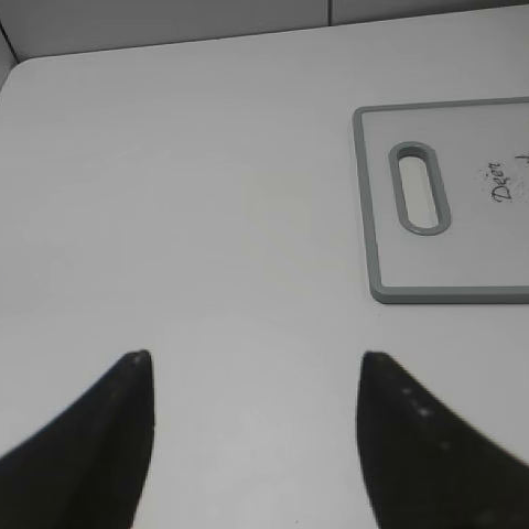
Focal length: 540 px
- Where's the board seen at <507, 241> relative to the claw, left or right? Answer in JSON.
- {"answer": "right"}
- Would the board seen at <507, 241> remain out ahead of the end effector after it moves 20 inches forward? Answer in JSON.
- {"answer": false}
